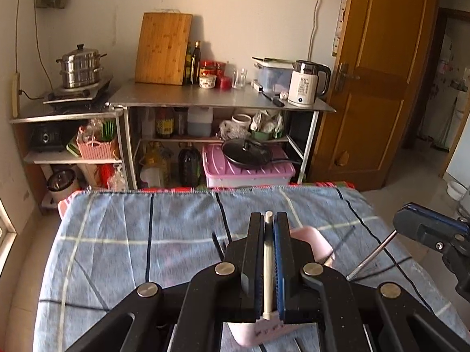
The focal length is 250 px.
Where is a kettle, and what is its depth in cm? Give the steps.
Position in the image: (303, 93)
Opposite edges: (306, 106), (313, 62)
Size in pixels = √((313 − 306)² + (106 − 62)²) = 45 px
Real size ≈ 23.7 cm
Distance = focal length × real size ÷ size in pixels = 250 × 23.7 ÷ 45 = 131.7 cm
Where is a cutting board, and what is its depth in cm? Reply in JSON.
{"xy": [164, 31], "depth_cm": 124.8}
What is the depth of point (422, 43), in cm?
142.9
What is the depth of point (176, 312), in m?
0.066
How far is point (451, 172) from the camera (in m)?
2.369
